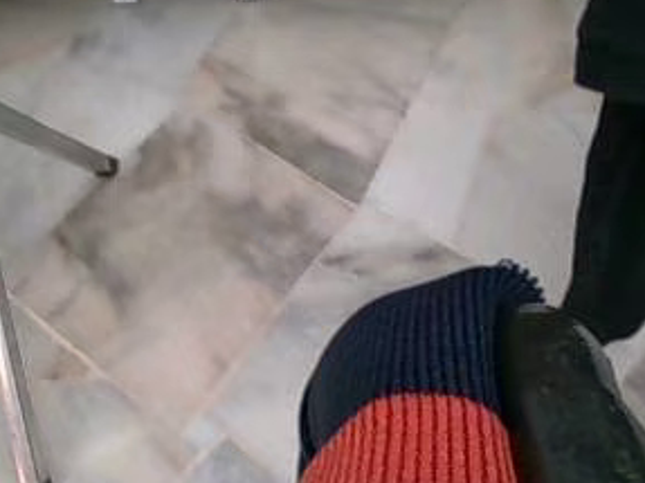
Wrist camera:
hey which is further back, the surface at (x=246, y=3) or the surface at (x=293, y=196) Answer: the surface at (x=246, y=3)
Which is farther out, the surface at (x=603, y=189) or the surface at (x=423, y=59)? Answer: the surface at (x=423, y=59)
In this image, is the surface at (x=225, y=88) over 3 metres away from the camera? Answer: no
Say the depth of the surface at (x=484, y=30). Measure in meters. Answer: 1.24 metres
What's the range from the camera to the surface at (x=641, y=266)? Measure in meters. Answer: 0.63 metres
